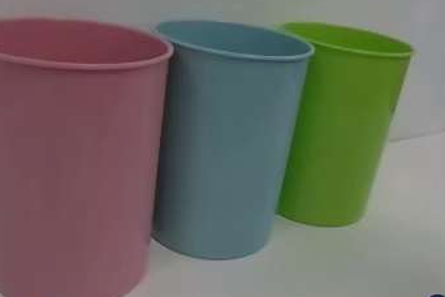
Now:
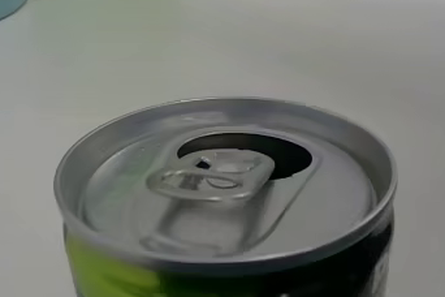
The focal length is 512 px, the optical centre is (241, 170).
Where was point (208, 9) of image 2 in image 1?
[396, 265]
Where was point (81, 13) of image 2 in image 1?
[310, 252]
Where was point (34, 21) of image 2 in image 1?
[281, 254]
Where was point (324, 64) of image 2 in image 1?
out of view
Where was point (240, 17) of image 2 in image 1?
[419, 277]
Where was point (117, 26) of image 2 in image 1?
[337, 270]
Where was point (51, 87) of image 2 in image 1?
out of view
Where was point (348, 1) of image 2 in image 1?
out of view
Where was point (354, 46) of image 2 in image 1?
out of view
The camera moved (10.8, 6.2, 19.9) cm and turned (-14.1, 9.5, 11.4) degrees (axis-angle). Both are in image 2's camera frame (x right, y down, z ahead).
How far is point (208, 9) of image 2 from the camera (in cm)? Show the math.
In image 1: (396, 265)
Lens distortion: small
With the camera's turn undone = (396, 265) rotated by (14.1, -9.5, -11.4) degrees = (309, 115)
Disparity in y = 115 - 9 = 106 px
Pixels from centre = 115 - 170 = -55 px
Depth = (focal length * move down - pixels from centre * move ahead) / disparity = (512 * 6.2 - (-55) * 19.9) / 106 = (3174.4 - (-1094.5)) / 106 = 4268.9 / 106 = 40.3 cm
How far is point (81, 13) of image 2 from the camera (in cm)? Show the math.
In image 1: (310, 252)
Lens distortion: small
With the camera's turn undone = (310, 252) rotated by (14.1, -9.5, -11.4) degrees = (227, 119)
Disparity in x = 227 - 81 = 146 px
Pixels from centre = 227 - 241 = -14 px
Depth = (focal length * move right - pixels from centre * move ahead) / disparity = (512 * 10.8 - (-14) * 19.9) / 146 = (5529.6 - (-278.6)) / 146 = 5808.2 / 146 = 39.8 cm
